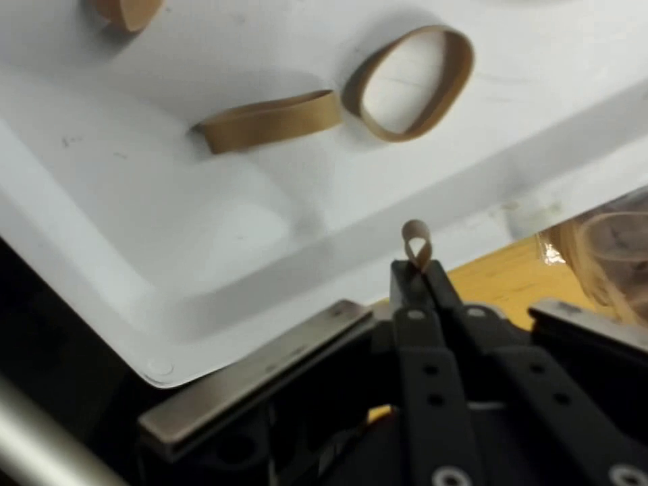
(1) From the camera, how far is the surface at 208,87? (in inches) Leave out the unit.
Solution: 8.1
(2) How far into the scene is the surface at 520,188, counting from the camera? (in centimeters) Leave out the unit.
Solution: 21.5
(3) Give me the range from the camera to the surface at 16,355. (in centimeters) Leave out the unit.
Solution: 28.4
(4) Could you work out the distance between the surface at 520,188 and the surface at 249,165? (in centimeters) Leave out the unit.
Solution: 12.0
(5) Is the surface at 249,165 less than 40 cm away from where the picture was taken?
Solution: yes
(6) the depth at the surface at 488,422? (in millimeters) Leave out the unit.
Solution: 89
